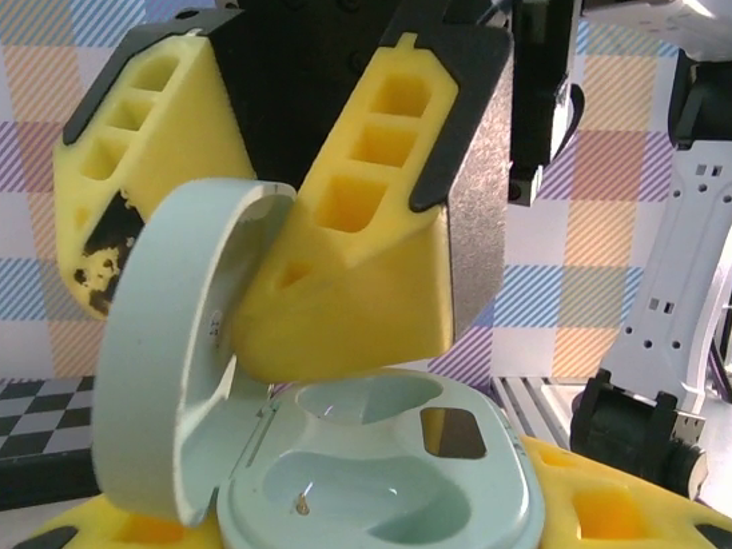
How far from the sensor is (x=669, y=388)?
1.164 ft

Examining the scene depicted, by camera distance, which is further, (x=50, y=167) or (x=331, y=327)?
(x=50, y=167)

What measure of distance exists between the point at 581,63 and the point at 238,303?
0.668 m

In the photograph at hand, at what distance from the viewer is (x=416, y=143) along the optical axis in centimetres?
8.3

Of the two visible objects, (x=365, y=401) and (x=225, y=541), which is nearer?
(x=225, y=541)

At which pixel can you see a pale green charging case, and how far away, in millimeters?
(380, 485), 73 millimeters

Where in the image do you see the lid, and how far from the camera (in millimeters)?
(172,351), 58 millimeters

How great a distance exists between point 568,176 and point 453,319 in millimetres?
640

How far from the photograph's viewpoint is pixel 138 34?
0.416 ft

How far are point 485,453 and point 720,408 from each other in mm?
733

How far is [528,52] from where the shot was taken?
0.376ft

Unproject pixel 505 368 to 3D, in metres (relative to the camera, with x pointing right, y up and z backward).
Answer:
(0.196, -0.131, -0.732)

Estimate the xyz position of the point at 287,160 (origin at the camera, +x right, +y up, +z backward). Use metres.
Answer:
(-0.023, 0.034, -0.156)

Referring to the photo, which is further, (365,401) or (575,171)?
(575,171)

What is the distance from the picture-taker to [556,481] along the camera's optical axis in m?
0.077

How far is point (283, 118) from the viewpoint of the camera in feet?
0.492

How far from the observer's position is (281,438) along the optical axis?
7.9cm

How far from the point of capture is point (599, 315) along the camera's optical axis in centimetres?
71.2

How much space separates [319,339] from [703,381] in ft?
1.210
